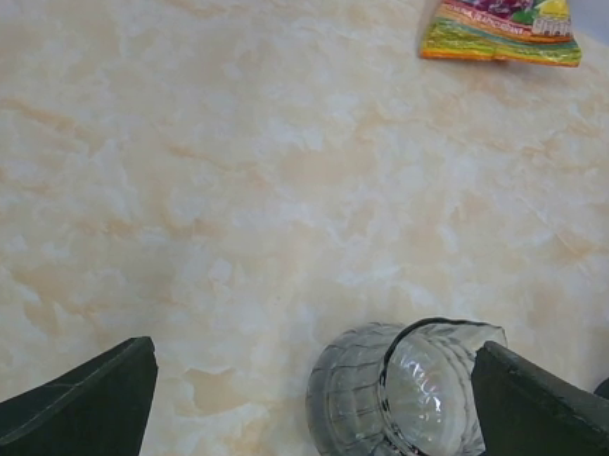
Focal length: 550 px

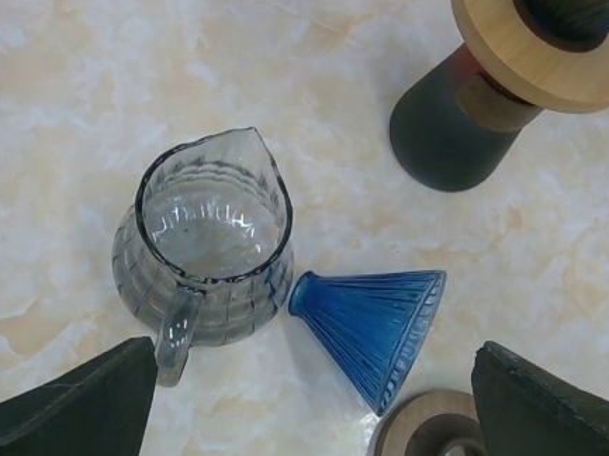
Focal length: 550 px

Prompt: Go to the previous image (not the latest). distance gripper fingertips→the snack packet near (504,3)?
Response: 0.431 m.

